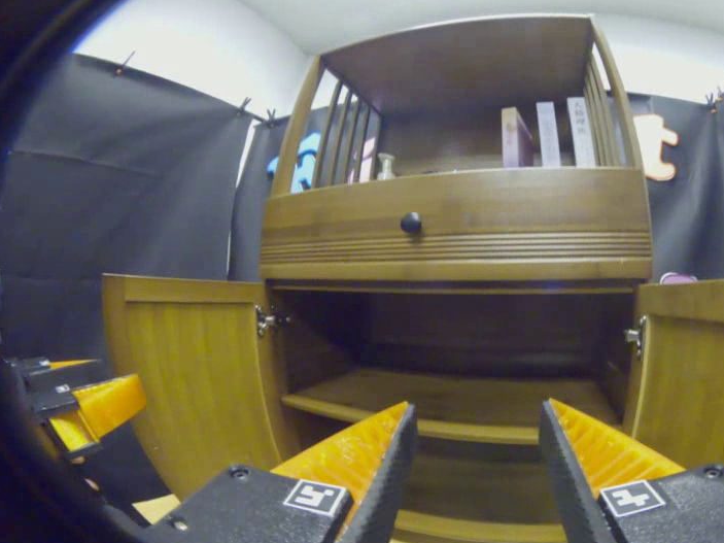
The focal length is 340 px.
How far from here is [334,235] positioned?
1.442 feet

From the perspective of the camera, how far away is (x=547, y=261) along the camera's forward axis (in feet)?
0.977

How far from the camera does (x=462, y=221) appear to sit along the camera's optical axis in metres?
0.355

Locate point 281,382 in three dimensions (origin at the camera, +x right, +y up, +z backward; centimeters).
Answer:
(-14.4, -19.8, -50.7)

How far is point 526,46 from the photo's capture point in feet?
1.560

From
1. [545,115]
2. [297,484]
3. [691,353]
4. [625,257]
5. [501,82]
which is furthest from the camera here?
[501,82]

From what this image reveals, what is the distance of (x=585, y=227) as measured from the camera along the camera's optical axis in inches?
11.20

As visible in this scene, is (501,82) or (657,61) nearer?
(501,82)

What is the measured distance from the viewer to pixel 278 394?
0.501m

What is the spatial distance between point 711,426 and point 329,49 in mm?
924

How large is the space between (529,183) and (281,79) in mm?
1938

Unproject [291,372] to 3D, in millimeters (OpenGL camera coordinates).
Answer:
(-127, -185, -526)

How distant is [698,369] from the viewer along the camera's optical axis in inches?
5.39

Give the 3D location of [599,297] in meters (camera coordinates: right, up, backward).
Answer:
(0.423, -0.054, -0.481)

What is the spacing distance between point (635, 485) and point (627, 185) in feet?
1.186

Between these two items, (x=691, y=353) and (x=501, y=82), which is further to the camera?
(x=501, y=82)

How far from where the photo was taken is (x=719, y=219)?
529mm

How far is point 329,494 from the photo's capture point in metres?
0.072

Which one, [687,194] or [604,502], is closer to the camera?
[604,502]

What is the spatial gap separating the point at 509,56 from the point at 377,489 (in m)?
0.796

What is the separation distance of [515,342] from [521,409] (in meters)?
0.195

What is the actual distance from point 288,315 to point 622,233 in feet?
1.604

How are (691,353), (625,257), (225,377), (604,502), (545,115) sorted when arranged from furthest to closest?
1. (545,115)
2. (225,377)
3. (625,257)
4. (691,353)
5. (604,502)
